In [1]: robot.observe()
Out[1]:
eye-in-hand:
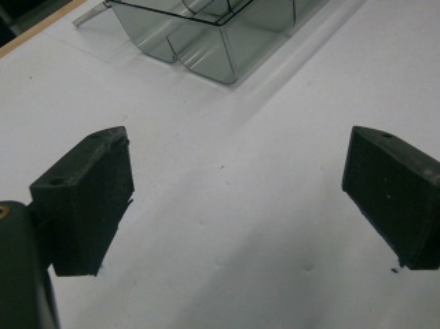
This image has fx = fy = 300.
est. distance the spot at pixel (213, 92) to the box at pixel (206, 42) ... 3.3 centimetres.
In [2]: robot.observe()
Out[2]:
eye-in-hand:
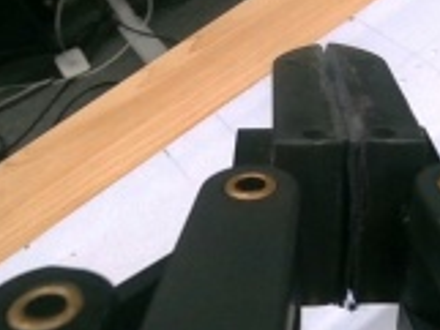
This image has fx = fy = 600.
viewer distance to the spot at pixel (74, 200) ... 33.1 centimetres.
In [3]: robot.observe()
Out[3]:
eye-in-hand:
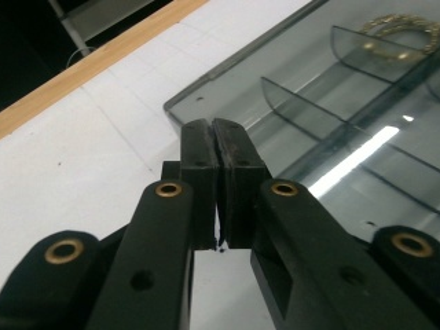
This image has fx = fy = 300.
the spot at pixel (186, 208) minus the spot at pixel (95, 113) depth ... -17.4 centimetres.
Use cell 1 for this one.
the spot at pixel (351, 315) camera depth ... 10.2 centimetres.
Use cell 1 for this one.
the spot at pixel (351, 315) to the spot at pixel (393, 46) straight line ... 15.4 centimetres.
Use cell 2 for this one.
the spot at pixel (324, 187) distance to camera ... 8.9 centimetres.
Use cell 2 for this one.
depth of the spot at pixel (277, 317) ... 5.8 centimetres.
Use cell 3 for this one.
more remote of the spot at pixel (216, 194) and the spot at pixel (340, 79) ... The spot at pixel (340, 79).
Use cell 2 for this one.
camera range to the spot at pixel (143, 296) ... 7.5 centimetres.
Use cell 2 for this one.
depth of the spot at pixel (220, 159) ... 28.1 centimetres.
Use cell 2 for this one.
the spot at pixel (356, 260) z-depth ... 9.1 centimetres.
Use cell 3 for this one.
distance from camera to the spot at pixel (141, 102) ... 24.0 centimetres.
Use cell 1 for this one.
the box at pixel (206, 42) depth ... 17.1 centimetres.
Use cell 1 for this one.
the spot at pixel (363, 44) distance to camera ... 18.3 centimetres.
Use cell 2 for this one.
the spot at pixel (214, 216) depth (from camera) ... 7.5 centimetres.
